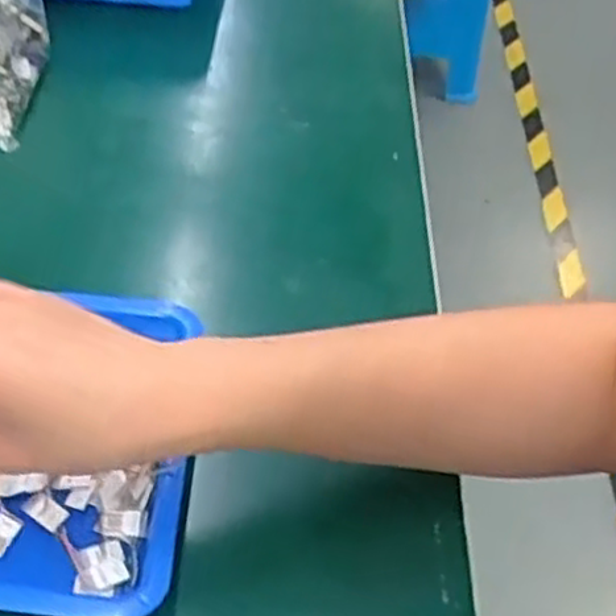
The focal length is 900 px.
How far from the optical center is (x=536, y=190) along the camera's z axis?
1.809 metres

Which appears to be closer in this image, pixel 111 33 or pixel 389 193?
pixel 389 193

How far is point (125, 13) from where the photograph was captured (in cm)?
69.4

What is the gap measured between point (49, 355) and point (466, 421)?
17.3 cm

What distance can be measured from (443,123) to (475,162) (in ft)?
0.501

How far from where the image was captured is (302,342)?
366 mm

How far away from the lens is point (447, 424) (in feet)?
1.248

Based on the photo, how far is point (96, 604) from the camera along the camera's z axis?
34.9 centimetres

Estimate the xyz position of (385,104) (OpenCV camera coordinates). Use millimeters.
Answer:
(50, -134, 618)

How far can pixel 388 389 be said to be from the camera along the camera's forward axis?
1.216ft

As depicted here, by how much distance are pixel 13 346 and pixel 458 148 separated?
1.609 m

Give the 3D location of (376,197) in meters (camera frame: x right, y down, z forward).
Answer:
(0.042, -0.069, 0.580)

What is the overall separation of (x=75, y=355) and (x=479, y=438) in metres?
0.173

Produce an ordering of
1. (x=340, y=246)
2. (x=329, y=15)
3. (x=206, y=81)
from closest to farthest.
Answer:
1. (x=340, y=246)
2. (x=206, y=81)
3. (x=329, y=15)

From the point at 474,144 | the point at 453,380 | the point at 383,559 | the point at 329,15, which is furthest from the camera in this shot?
the point at 474,144

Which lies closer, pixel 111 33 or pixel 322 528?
pixel 322 528

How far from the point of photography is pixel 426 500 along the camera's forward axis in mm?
428

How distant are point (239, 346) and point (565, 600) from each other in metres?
1.034

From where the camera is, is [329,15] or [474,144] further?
[474,144]

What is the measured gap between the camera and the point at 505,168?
5.980 ft

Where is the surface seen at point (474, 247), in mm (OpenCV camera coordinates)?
(301, -109, 1719)

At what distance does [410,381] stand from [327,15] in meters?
0.439

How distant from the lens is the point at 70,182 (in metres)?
0.576
